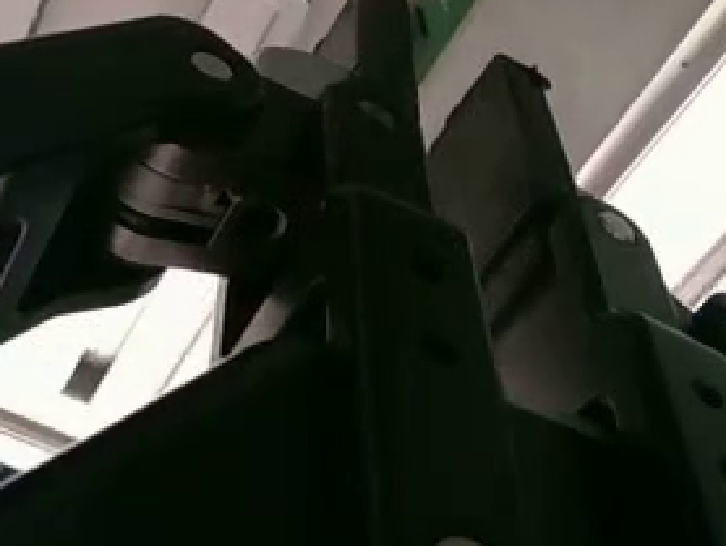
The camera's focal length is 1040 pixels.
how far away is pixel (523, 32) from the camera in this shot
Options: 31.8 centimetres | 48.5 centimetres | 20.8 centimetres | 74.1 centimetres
20.8 centimetres
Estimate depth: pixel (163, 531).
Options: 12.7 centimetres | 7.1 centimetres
7.1 centimetres
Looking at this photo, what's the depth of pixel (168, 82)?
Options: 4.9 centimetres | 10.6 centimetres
10.6 centimetres
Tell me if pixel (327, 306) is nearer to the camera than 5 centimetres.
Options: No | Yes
No
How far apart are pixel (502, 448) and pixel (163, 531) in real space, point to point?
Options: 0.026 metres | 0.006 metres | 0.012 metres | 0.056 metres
0.026 metres
